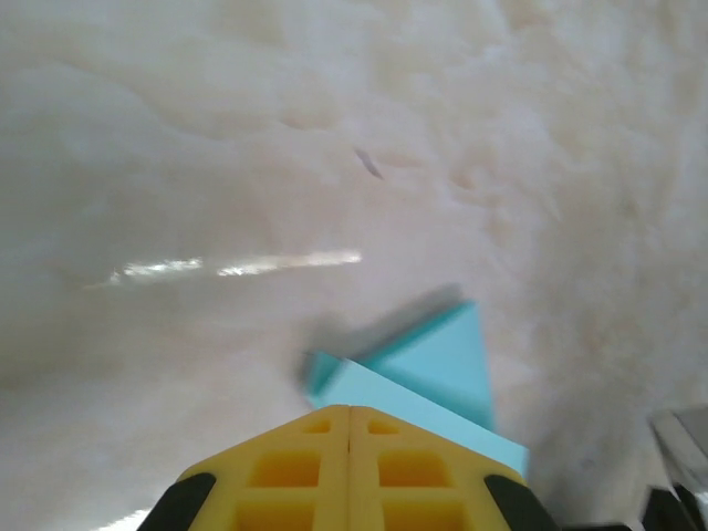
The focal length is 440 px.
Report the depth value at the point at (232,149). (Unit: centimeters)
Looking through the camera, the point at (232,149) is about 12.3 cm away.
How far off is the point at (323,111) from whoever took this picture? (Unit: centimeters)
From the viewpoint of this photo, the point at (323,111) is 13.9 cm away.
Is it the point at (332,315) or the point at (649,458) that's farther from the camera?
Seen from the camera, of the point at (332,315) and the point at (649,458) the further one is the point at (649,458).
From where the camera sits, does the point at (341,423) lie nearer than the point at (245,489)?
no
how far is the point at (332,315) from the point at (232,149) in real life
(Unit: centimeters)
Taking depth into account, the point at (232,149) and the point at (332,315) are 6.1 cm apart.
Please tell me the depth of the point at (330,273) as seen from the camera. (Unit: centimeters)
The point at (330,273) sits 14.4 cm from the camera.
